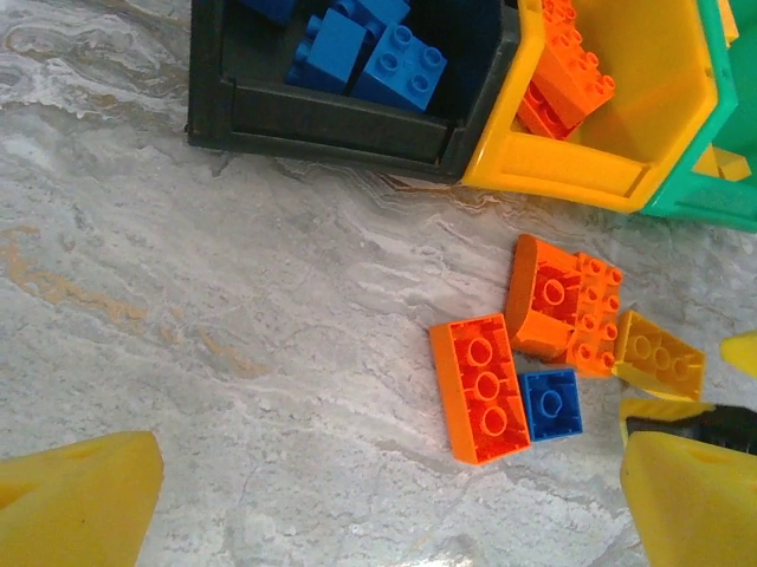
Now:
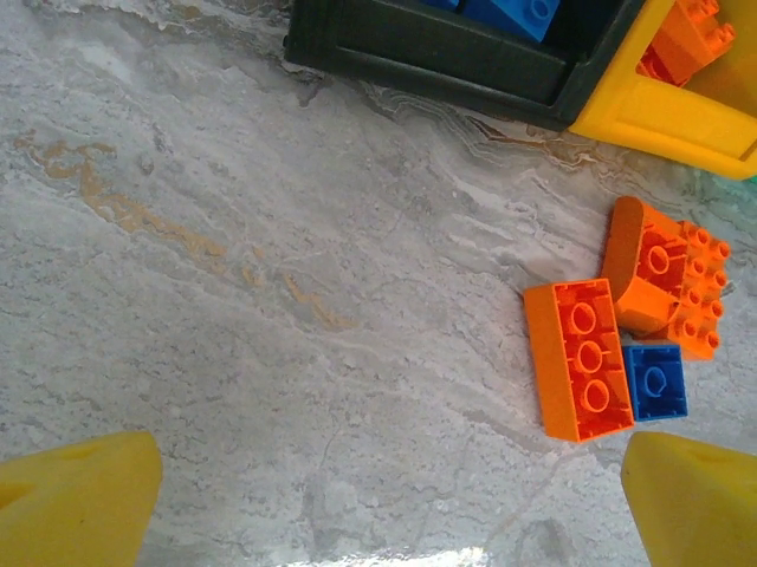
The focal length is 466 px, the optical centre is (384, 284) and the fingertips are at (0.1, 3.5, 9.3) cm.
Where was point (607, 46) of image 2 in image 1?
[479, 113]
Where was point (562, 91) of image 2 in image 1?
[445, 152]
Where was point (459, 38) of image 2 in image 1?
[345, 115]
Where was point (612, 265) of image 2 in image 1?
[513, 298]
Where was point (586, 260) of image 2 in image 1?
[492, 294]
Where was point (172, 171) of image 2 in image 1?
[92, 246]
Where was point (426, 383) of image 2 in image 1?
[339, 419]
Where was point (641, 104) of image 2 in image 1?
[523, 157]
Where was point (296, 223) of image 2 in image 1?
[211, 284]
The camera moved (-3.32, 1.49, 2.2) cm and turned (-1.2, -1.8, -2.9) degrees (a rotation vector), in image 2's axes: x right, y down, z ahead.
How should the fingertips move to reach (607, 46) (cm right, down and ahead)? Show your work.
In image 1: (479, 113)
Lens distortion: small
With the camera's turn undone = (479, 113) rotated by (1.2, 1.8, 2.9) degrees = (504, 106)
Parallax in x = 504 - 607 = -103 px
Pixels from centre = 504 - 384 = 120 px
Depth = (focal length * move right - pixels from centre * move ahead) / parallax = (466 * (-3.32) - 120 * 2.2) / (-103) = (-1547.12 - 264) / (-103) = -1811.12 / (-103) = 17.6 cm
Right of the camera: about 8.6 cm
Down from the camera: about -9.1 cm
Offset = (right, down, depth) - fingertips = (8.6, -9.1, 17.6) - (0.1, 3.5, 9.3) = (8.5, -12.6, 8.3) cm
Between the fingers? no
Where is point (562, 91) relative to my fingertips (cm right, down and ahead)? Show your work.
In image 1: (445, 152)
Lens distortion: small
With the camera's turn undone = (445, 152) rotated by (1.2, 1.8, 2.9) degrees = (467, 144)
Parallax in x = 467 - 562 = -95 px
Pixels from centre = 467 - 384 = 83 px
Depth = (focal length * move right - pixels from centre * move ahead) / parallax = (466 * (-3.32) - 83 * 2.2) / (-95) = (-1547.12 - 182.6) / (-95) = -1729.72 / (-95) = 18.2 cm
Right of the camera = (x - centre x) * depth / focal length = (562 - 384) * 18.2 / 466 = 7.0 cm
Down from the camera = (y - centre y) * depth / focal length = (91 - 284) * 18.2 / 466 = -7.5 cm
Offset = (right, down, depth) - fingertips = (7.0, -7.5, 18.2) - (0.1, 3.5, 9.3) = (6.9, -11.0, 8.9) cm
Between the fingers? no
